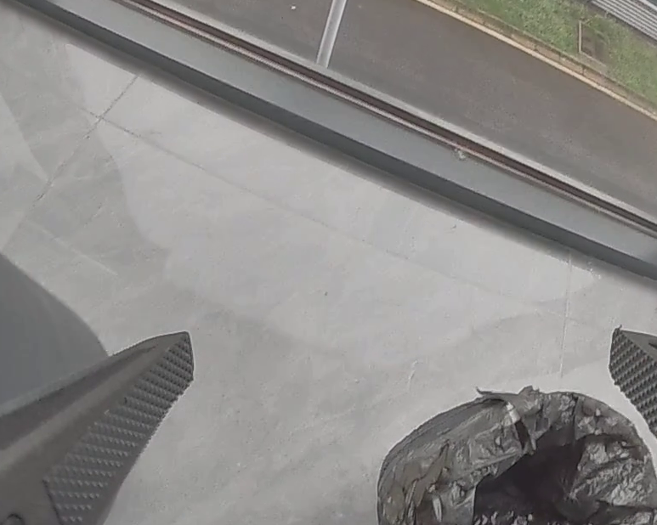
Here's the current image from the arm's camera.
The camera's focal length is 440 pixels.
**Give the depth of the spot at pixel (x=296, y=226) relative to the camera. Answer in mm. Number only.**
639

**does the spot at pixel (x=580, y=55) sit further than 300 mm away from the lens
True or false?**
True.

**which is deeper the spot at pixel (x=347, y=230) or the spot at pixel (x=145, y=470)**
spot at pixel (x=347, y=230)

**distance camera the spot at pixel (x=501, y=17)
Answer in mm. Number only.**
452

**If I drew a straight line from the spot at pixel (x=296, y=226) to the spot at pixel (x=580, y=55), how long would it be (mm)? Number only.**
457

